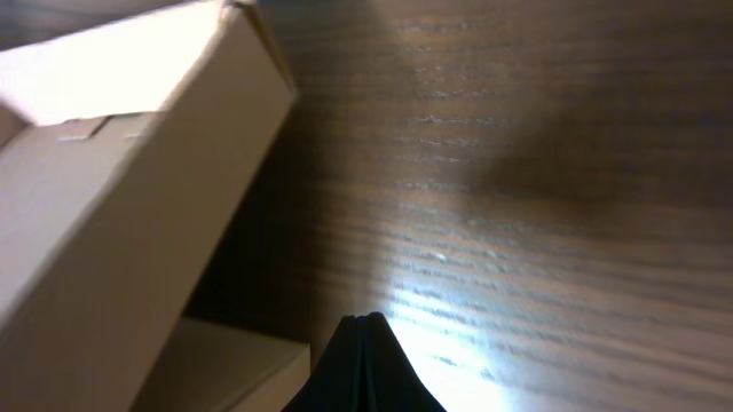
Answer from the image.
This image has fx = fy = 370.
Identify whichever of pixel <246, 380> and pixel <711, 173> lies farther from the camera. Pixel <246, 380>
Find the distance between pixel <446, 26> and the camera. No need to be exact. About 127 millimeters
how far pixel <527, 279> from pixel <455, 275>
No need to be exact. About 24 millimeters
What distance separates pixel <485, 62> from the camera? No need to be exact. About 123 millimeters
